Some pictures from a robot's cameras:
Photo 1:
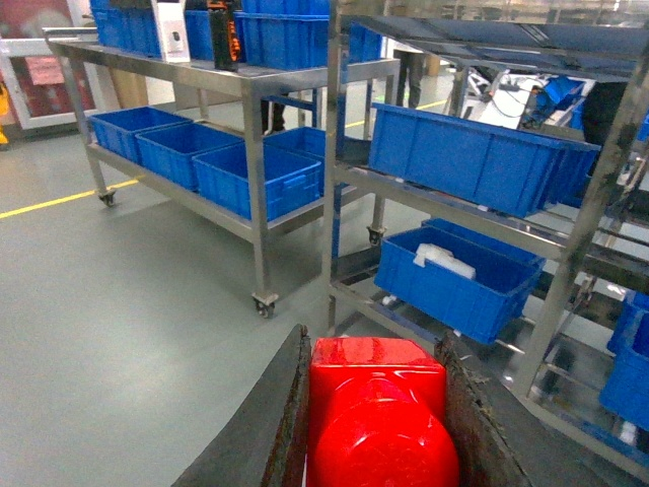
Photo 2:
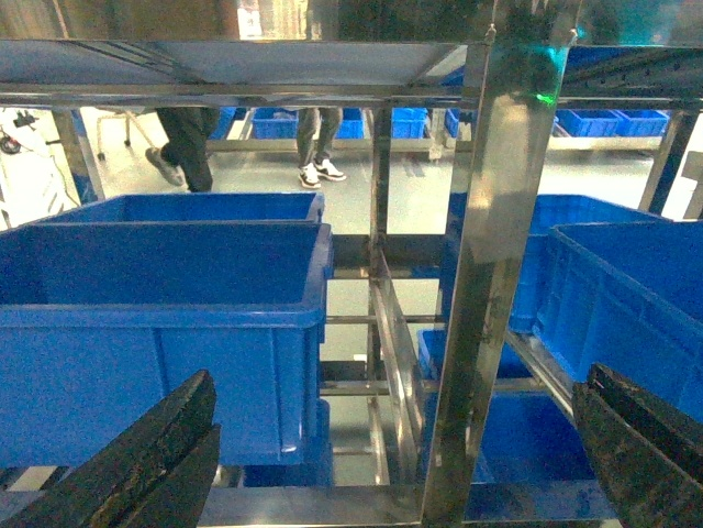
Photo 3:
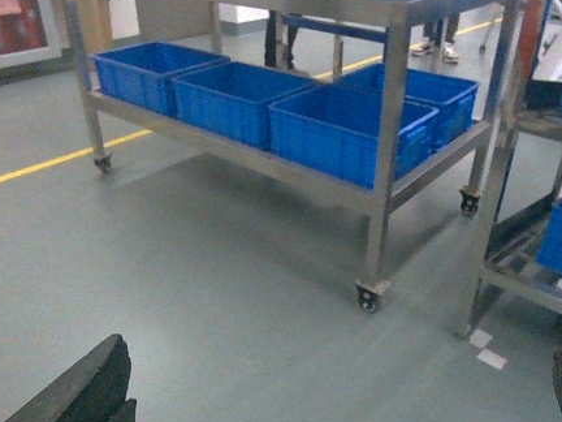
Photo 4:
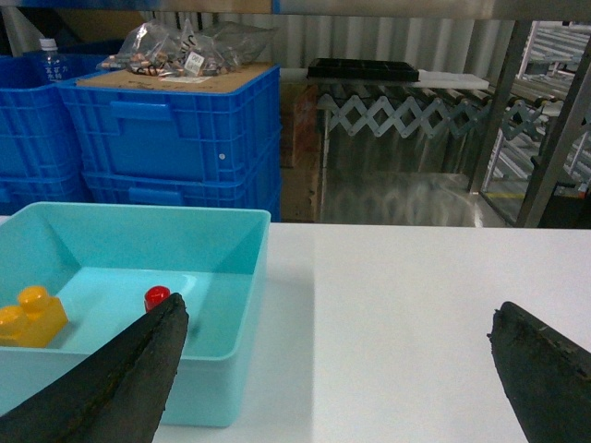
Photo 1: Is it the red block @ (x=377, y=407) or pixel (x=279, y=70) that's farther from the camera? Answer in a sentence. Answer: Pixel (x=279, y=70) is more distant.
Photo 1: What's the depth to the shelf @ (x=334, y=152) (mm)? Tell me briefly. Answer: Around 1153mm.
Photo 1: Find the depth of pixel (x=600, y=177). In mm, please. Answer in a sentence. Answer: It's roughly 729mm from the lens.
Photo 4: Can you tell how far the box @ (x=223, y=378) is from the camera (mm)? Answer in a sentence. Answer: It's 290mm away.
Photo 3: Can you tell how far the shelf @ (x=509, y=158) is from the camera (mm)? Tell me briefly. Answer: Close to 1215mm.
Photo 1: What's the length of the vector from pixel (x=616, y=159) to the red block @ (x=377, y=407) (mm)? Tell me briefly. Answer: About 829mm apart.
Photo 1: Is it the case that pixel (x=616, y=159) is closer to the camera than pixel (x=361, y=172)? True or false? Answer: true
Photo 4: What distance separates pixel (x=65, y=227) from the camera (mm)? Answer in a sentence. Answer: It's about 497mm away.
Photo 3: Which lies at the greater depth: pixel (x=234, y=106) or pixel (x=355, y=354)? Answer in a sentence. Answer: It would be pixel (x=234, y=106).
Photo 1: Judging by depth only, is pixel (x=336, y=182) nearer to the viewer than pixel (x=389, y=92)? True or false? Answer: true
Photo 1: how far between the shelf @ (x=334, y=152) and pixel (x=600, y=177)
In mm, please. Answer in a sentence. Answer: It comes to 655mm.
